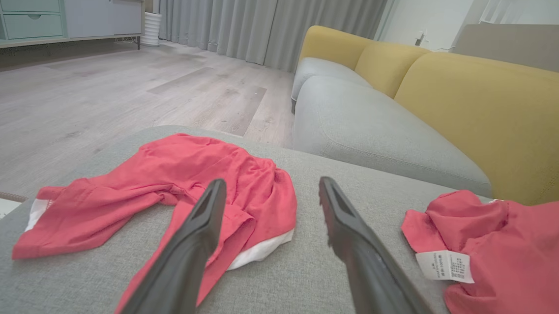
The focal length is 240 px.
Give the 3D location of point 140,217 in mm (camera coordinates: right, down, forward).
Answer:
(-142, 62, 236)

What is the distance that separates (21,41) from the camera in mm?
1348

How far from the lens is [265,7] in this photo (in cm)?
329.9

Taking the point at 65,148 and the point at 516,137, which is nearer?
the point at 516,137

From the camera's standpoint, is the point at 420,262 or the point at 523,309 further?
the point at 420,262

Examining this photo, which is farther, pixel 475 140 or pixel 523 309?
pixel 475 140

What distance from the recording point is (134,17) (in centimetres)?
233.9

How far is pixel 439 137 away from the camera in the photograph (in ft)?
2.901

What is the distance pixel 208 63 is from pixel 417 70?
2.197 meters

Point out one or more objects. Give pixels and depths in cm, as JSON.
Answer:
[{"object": "garment", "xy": [512, 252], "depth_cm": 23.5}]

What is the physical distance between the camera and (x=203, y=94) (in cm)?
179.6

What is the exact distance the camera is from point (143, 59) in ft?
7.400

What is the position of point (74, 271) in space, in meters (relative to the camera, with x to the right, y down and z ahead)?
(-0.164, 0.092, 0.177)

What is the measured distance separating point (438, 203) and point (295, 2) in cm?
365.7

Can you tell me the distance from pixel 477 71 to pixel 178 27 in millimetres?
3685

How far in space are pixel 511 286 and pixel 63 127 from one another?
55.48 inches

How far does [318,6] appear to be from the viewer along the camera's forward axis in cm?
328.0

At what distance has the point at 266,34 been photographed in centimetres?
344.9
